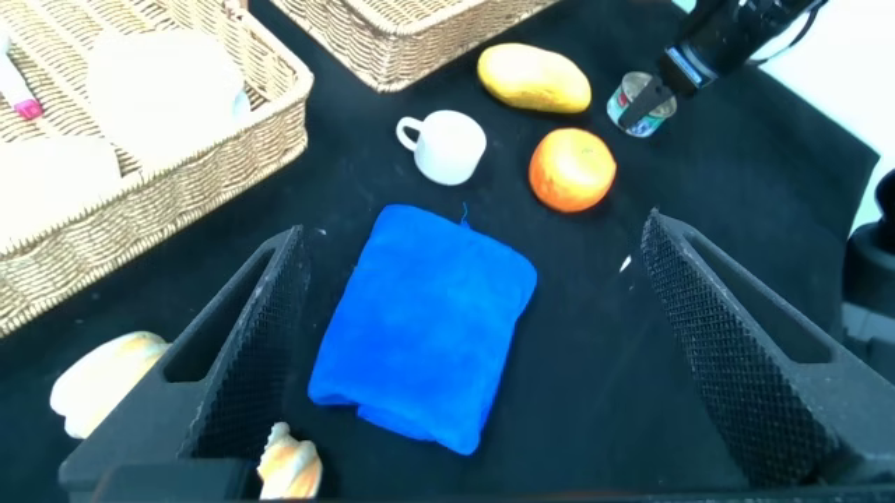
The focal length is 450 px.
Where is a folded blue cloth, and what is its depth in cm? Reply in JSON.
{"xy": [425, 324], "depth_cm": 28.9}
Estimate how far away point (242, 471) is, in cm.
6.0
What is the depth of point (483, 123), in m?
0.449
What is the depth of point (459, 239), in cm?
32.8
